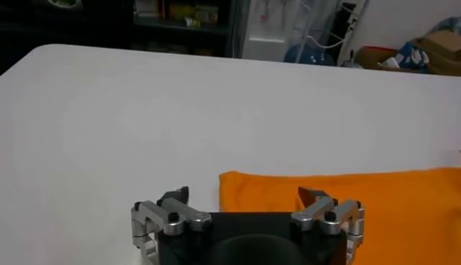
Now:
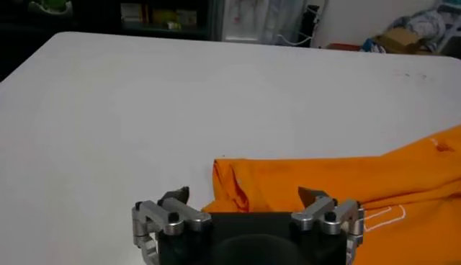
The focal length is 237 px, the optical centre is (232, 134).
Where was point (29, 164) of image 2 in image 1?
out of view
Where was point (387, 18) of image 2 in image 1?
[432, 19]
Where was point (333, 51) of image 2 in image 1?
[406, 75]
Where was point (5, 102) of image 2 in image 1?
out of view
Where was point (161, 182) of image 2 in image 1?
out of view
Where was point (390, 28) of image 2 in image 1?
[434, 30]
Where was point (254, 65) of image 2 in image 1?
[310, 102]
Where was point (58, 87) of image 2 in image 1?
[9, 153]
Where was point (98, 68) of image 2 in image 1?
[82, 109]
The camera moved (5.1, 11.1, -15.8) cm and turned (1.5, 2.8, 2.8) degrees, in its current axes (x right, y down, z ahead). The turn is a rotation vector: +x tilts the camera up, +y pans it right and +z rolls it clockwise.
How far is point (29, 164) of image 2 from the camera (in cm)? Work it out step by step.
Same point in image 1: out of view, so can't triangulate
Depth ≈ 26.0 cm
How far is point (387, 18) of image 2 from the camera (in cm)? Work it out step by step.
Same point in image 1: (432, 19)
Lens distortion: small
Corrected for the turn = (432, 19) rotated by (-1.5, -2.8, -2.8) degrees = (405, 22)
Parallax in x = 405 - 387 = 18 px
Pixels from centre = 405 - 232 = 173 px
Depth = (focal length · move right - pixels from centre · move ahead) / parallax = (237 · 5.1 - 173 · (-15.8)) / 18 = (1208.7 - (-2733.4)) / 18 = 3942.1 / 18 = 219.0 cm
